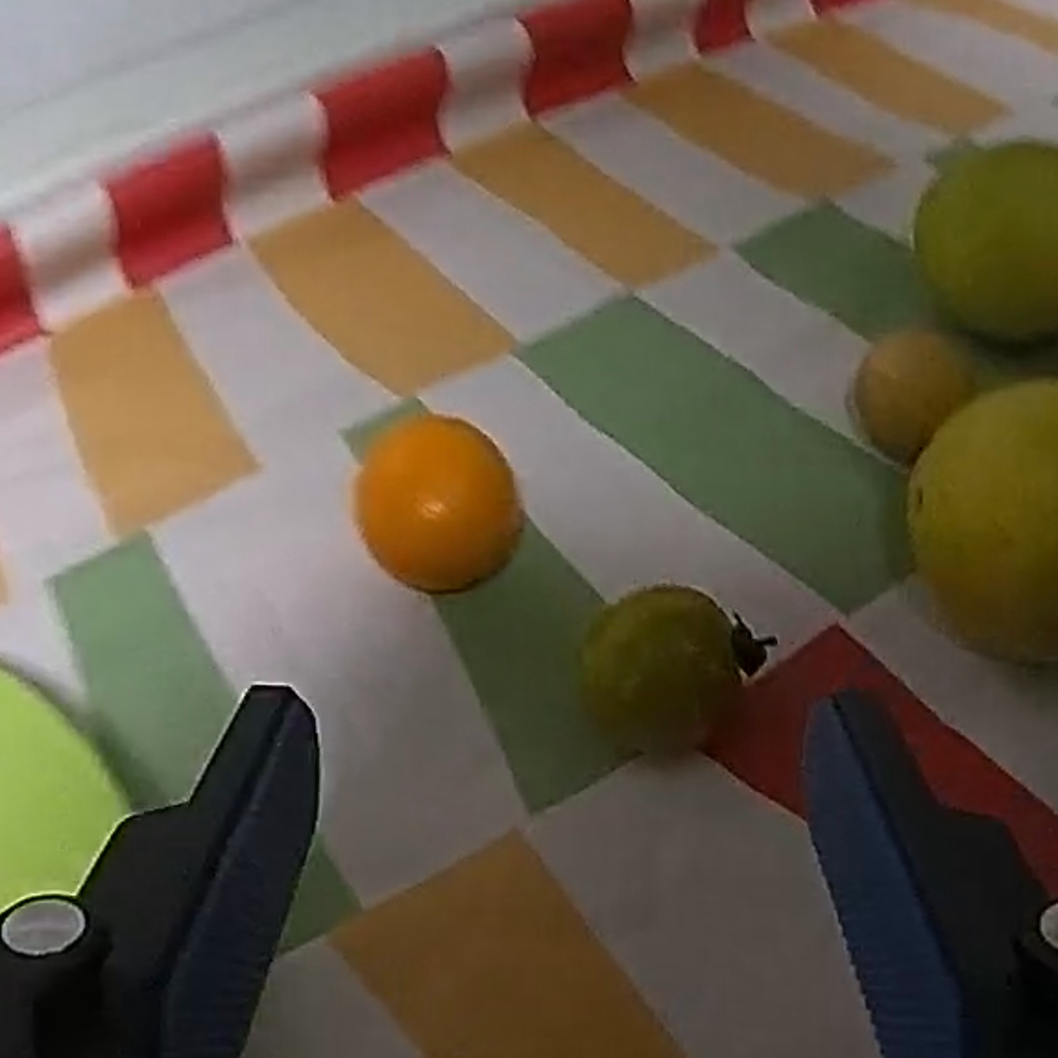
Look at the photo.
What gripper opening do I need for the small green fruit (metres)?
0.029 m
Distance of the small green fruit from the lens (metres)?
0.182 m
